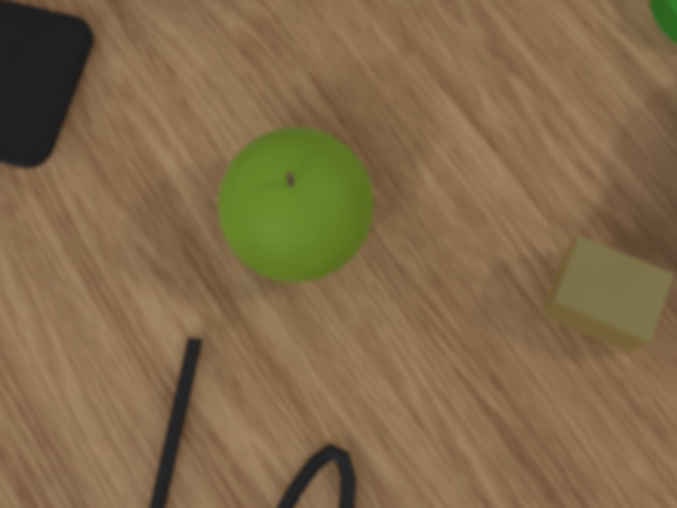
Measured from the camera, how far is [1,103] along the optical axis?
0.407 m

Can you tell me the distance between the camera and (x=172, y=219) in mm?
402

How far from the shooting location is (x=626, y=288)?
0.361m

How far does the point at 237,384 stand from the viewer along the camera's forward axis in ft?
1.268

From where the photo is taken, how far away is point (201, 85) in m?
0.415

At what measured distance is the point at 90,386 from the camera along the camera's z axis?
388mm
